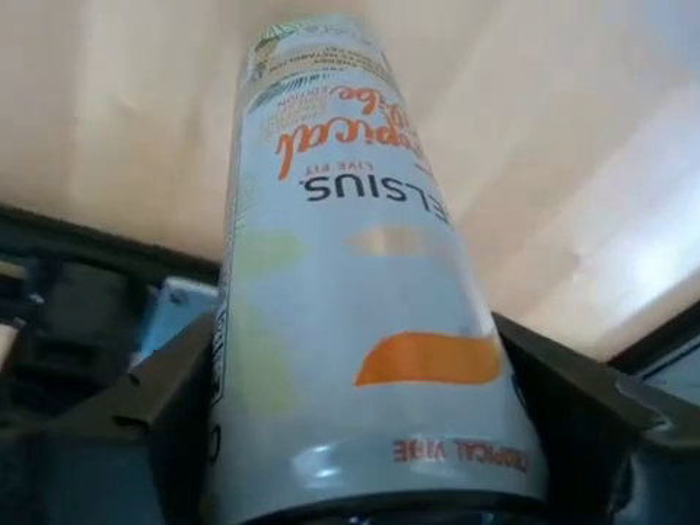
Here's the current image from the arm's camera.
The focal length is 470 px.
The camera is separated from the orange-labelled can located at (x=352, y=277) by 79 mm.
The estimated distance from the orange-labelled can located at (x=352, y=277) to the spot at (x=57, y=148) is 191 mm.
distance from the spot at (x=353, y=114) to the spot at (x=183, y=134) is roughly 127 mm
